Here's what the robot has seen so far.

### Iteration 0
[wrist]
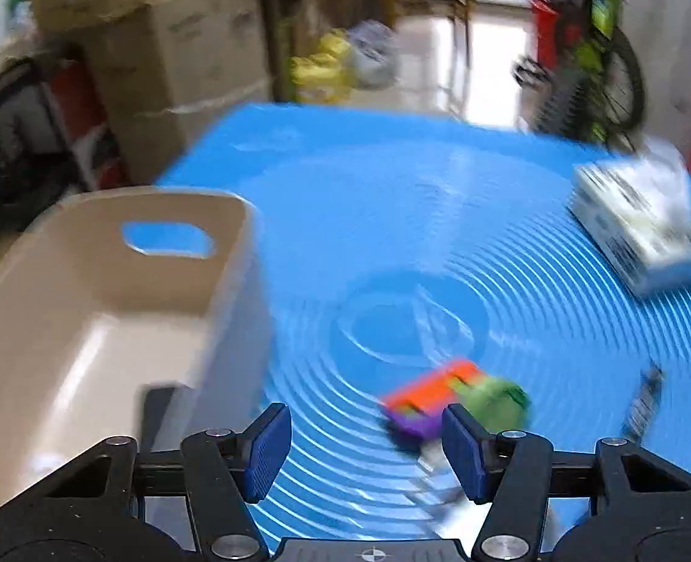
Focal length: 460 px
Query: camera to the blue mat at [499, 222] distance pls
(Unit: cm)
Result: About 43.6 centimeters
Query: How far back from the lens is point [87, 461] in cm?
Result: About 7.7 centimeters
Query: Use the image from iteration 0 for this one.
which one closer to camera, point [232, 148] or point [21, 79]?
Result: Point [232, 148]

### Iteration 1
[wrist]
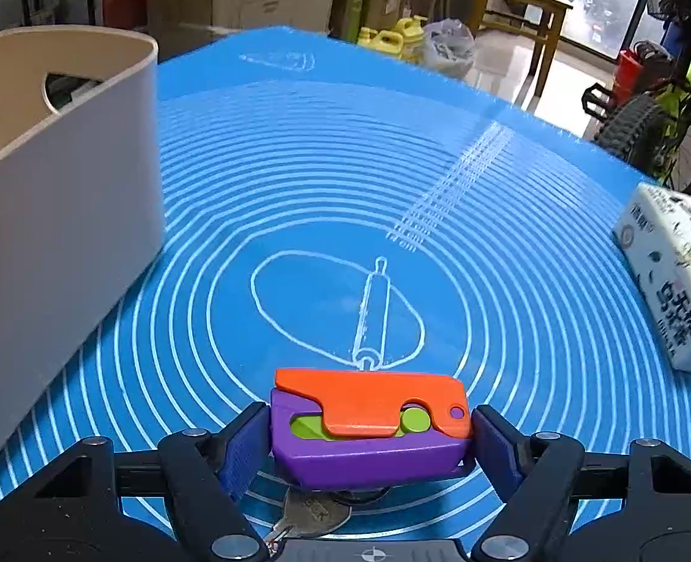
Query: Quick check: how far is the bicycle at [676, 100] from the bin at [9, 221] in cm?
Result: About 95.7 centimeters
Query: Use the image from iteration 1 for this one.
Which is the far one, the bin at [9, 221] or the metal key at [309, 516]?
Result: The metal key
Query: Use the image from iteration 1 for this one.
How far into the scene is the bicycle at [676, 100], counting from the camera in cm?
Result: About 64.9 centimeters
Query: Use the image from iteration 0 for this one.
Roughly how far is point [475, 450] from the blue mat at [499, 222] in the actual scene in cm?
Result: About 37.5 centimeters
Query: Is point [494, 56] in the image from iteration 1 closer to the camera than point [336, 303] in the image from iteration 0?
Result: No
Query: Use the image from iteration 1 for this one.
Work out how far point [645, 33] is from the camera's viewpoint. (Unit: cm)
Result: About 207.3 centimeters
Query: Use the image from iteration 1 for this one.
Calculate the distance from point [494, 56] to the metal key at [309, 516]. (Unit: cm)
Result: About 230.3 centimeters
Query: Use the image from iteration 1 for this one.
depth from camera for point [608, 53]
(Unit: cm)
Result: About 231.5 centimeters
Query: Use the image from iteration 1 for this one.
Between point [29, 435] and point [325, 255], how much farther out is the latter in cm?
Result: About 9.6 centimeters
